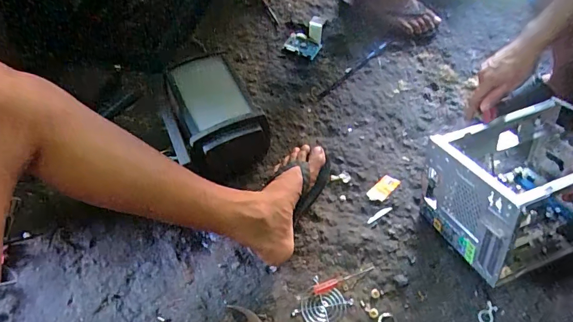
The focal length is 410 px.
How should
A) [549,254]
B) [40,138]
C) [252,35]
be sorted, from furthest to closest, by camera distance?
[252,35]
[549,254]
[40,138]

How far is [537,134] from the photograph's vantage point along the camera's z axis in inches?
29.14

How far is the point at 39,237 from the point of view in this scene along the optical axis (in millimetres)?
705

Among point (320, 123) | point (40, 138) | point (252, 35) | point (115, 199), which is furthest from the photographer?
point (252, 35)

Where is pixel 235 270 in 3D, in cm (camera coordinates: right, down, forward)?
(-8.9, 19.0, 70.4)

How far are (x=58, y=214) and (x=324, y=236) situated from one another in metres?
0.483

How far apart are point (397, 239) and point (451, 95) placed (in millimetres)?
406

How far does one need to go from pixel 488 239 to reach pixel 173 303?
511 mm

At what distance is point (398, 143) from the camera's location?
0.863m

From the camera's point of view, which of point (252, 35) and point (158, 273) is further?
point (252, 35)

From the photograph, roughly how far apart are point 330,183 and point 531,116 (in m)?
0.382

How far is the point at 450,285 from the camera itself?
70.4 cm

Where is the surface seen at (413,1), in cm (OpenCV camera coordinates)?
(31.8, -39.8, 101.3)

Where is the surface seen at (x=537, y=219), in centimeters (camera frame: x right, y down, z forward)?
(43.9, 10.3, 70.9)

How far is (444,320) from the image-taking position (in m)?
0.673

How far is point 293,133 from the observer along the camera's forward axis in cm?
87.1

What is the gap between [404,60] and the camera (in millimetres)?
1002

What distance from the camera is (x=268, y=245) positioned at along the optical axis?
2.135ft

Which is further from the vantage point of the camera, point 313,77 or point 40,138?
point 313,77

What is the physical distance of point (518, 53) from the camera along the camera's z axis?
0.676 metres

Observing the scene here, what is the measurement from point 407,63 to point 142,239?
722mm

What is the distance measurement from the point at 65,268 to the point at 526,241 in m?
0.774

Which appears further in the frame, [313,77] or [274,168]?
[313,77]
